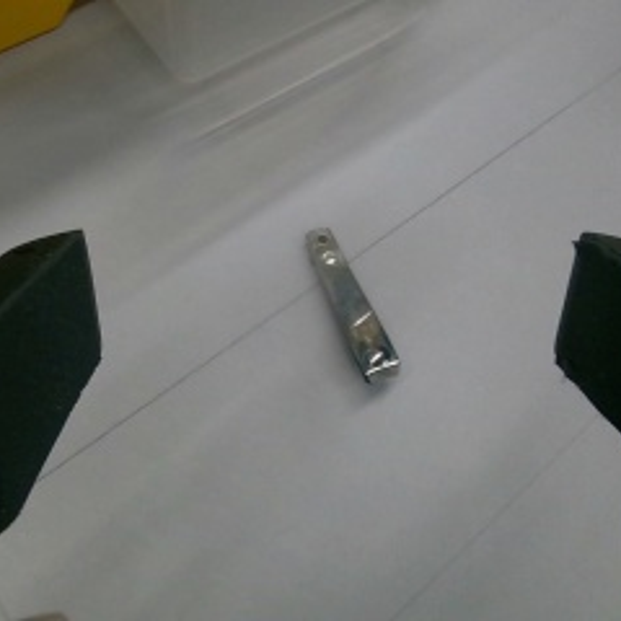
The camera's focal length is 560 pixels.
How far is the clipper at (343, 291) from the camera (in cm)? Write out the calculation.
Physical size: about 5.7 cm
Edge pixels: (313, 230), (387, 378)
Apparent size = sqrt((387 - 313)^2 + (378 - 230)^2) = 165 px
Distance = focal length * physical size / apparent size = 560 * 5.7 / 165 = 19.3 cm
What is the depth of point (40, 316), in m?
0.082
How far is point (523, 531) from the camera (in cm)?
17.0
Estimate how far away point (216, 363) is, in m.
0.179
